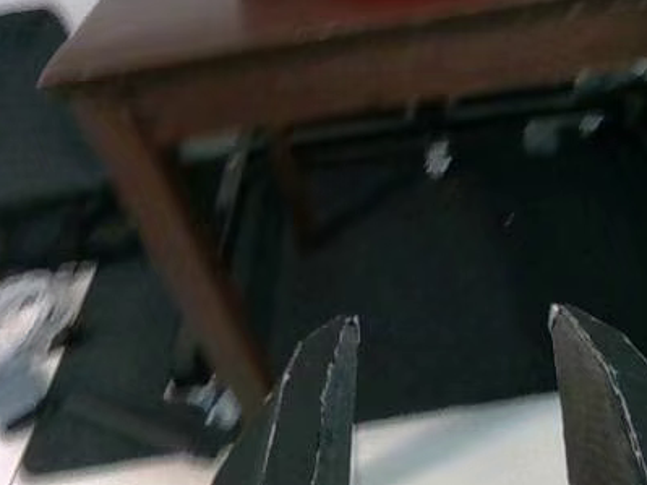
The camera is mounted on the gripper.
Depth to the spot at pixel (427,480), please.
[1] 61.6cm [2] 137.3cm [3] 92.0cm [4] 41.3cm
3
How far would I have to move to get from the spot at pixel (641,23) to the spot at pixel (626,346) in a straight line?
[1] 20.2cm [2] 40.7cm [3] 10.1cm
2
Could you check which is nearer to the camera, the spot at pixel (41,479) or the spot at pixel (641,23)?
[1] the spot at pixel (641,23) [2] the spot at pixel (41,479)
1
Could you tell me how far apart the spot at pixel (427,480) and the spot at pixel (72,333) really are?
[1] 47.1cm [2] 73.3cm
2
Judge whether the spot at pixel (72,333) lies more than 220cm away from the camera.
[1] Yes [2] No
2
